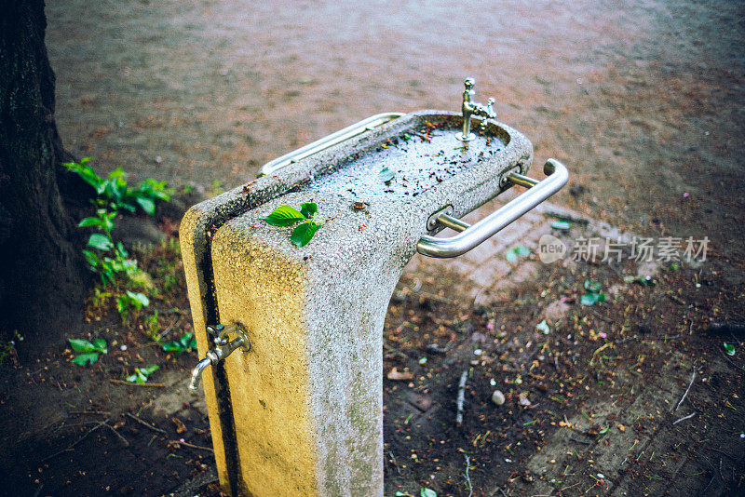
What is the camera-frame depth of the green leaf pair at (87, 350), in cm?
293.2
